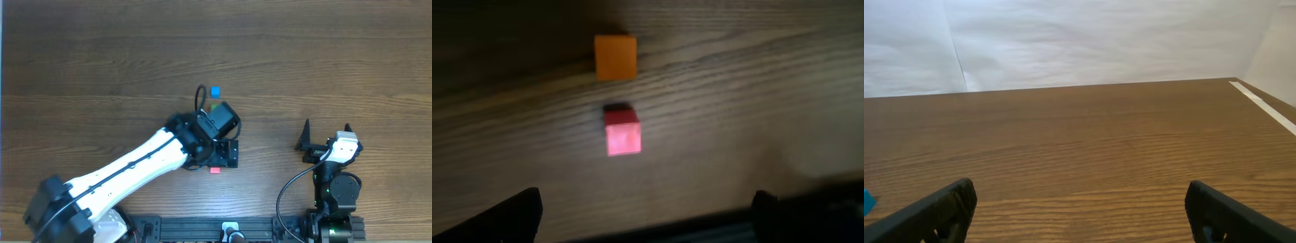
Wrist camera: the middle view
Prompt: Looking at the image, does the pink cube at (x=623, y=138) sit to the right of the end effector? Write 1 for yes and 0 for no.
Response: 0

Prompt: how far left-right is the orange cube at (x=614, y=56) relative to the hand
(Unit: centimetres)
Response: Should be 2.3cm left.

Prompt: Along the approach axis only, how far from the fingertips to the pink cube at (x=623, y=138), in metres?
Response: Approx. 0.067m.

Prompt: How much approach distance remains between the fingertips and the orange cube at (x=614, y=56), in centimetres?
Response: Around 6.9cm forward.

